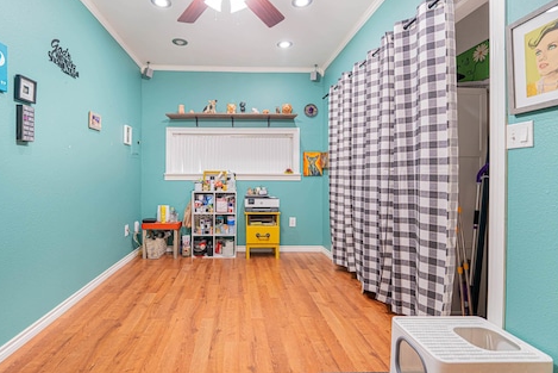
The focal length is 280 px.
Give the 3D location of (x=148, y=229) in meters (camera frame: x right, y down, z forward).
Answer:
(-1.71, 0.54, 3.47)

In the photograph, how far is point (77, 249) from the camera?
2.18m

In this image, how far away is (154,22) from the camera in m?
2.57

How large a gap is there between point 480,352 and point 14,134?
254 centimetres

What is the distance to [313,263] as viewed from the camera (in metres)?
3.52

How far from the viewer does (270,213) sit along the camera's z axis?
3717 millimetres

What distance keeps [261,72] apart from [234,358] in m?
3.44

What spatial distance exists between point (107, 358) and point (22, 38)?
6.51ft

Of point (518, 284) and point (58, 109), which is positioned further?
point (58, 109)

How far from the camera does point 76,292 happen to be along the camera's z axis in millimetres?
2180

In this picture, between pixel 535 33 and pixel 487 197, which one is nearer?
pixel 535 33

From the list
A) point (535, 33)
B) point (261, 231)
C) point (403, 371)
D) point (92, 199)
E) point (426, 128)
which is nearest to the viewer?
point (535, 33)

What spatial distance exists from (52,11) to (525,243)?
310 cm

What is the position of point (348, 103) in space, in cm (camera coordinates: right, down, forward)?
(68, -87, 292)

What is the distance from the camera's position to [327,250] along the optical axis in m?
3.84

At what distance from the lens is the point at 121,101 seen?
3028 millimetres

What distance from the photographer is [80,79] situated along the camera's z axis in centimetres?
216

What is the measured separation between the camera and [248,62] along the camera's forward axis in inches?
145

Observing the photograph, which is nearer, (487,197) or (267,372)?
(267,372)

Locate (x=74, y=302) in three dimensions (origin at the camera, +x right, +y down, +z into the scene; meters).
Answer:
(-1.66, 0.92, 2.14)

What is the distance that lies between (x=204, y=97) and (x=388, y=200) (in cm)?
281

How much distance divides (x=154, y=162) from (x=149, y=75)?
120 cm

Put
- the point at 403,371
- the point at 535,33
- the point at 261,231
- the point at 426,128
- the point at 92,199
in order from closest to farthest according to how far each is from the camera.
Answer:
the point at 535,33 < the point at 403,371 < the point at 426,128 < the point at 92,199 < the point at 261,231
